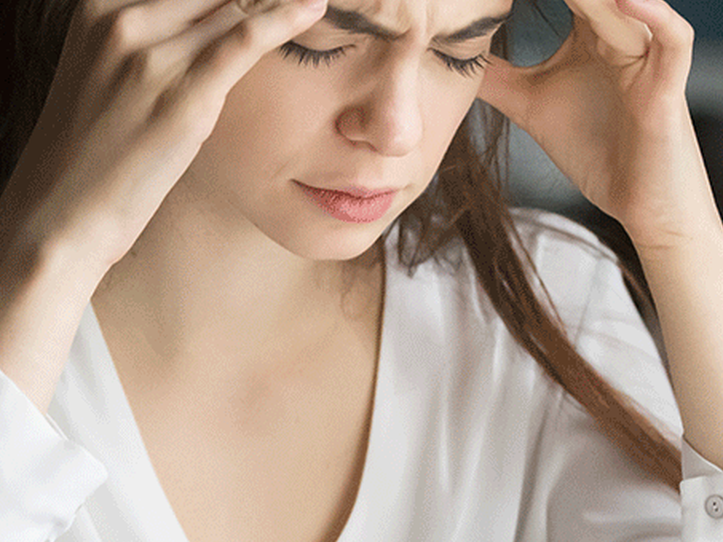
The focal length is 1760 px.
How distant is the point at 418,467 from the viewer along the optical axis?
1.14 metres

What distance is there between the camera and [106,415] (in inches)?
42.7

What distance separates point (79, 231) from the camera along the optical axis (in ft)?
2.77

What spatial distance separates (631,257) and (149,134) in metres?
0.45

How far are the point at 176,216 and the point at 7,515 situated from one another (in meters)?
0.34

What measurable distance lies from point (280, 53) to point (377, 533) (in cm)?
33

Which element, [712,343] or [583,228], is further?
[583,228]

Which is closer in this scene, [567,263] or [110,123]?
[110,123]

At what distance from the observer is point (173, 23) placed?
88cm

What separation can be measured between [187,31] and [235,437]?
13.5 inches

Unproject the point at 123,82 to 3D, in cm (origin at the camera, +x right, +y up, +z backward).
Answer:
(-12, 9, -86)

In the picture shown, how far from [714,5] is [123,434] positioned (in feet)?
10.5

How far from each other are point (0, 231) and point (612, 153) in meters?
0.37

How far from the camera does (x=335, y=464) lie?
3.77 ft

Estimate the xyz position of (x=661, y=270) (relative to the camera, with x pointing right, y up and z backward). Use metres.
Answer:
(0.17, 0.00, -1.00)

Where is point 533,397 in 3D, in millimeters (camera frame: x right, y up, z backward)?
(111, -82, -1159)

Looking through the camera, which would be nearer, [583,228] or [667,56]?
[667,56]

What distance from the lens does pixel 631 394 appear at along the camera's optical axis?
1.13m

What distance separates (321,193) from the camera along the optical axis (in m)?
0.98

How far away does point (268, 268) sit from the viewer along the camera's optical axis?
115 cm

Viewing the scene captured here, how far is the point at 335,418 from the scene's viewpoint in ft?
3.81
